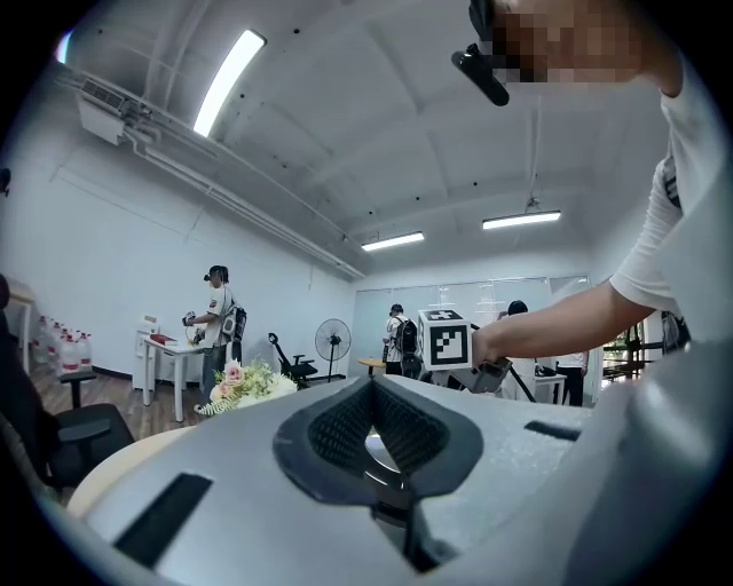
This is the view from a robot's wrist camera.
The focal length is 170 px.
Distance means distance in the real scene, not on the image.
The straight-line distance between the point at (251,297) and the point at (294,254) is 136 cm.
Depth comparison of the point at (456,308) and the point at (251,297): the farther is the point at (456,308).
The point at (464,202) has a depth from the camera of 274 cm.
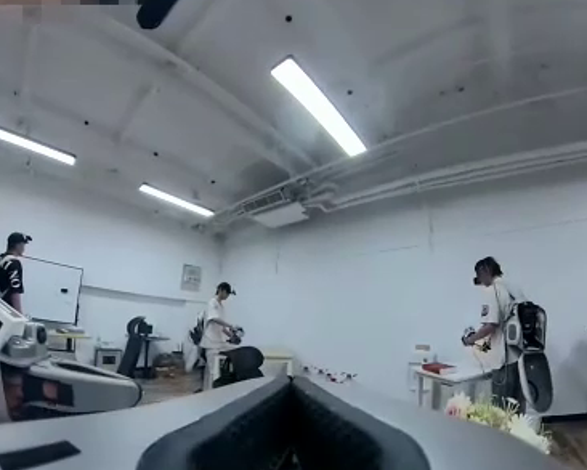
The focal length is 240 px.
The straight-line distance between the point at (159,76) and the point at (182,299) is 414 cm.
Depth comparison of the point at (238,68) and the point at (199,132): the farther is the point at (199,132).
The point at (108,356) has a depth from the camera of 312 cm.
